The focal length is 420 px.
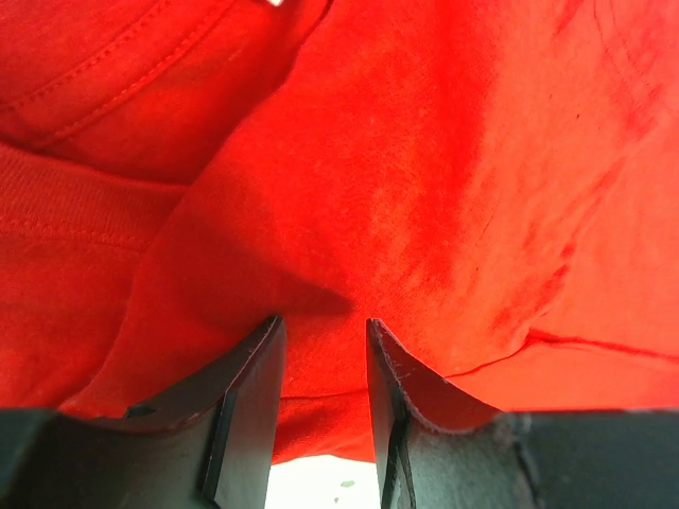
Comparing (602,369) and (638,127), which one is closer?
(638,127)

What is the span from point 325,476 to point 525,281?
0.457 feet

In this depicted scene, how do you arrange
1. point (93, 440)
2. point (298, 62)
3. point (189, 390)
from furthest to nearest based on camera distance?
point (298, 62) > point (189, 390) > point (93, 440)

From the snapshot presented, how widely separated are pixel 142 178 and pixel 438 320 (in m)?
0.132

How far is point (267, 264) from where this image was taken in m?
0.134

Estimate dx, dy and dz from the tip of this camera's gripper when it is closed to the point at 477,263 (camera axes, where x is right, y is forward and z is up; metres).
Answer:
(0.065, 0.031, 0.022)

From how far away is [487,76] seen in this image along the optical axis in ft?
0.453

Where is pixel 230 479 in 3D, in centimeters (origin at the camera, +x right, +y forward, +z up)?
(-2.1, 7.6, -4.1)

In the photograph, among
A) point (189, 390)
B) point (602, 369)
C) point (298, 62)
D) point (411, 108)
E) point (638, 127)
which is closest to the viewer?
point (189, 390)

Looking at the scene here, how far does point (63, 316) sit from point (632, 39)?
0.221m

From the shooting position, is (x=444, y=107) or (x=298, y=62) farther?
(x=444, y=107)

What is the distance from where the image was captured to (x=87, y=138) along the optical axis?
100 mm

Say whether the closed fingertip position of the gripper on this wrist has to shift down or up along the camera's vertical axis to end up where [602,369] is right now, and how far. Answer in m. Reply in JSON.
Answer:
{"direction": "down", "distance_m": 0.054}

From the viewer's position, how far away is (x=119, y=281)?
118 mm

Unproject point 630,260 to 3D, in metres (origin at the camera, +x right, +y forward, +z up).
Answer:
(0.164, 0.236, -0.001)

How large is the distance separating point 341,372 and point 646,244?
196 mm

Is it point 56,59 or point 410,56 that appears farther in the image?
point 410,56

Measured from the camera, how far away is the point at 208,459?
64 mm

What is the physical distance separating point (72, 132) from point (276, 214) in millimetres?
56

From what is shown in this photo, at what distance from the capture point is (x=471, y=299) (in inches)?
7.44

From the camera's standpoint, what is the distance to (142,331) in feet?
0.397

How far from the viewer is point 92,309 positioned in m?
0.118

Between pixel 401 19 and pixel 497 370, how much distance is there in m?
0.183

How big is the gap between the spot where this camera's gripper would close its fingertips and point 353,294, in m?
0.018

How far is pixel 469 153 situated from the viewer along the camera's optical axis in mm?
149

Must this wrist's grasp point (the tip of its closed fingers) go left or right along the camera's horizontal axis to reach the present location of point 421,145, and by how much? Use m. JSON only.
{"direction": "right", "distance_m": 0.034}

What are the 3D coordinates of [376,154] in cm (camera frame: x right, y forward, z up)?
(1.0, 13.4, 3.4)
